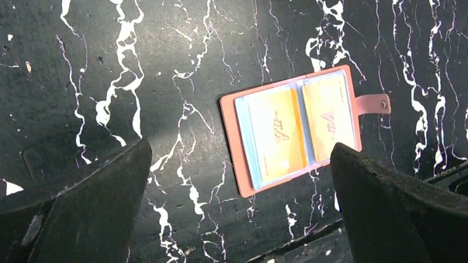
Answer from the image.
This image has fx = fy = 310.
The gripper's remaining advance to be level with the gold-orange card at (x=327, y=98) is 139 mm.
The gold-orange card at (x=327, y=98) lies to the gripper's right.
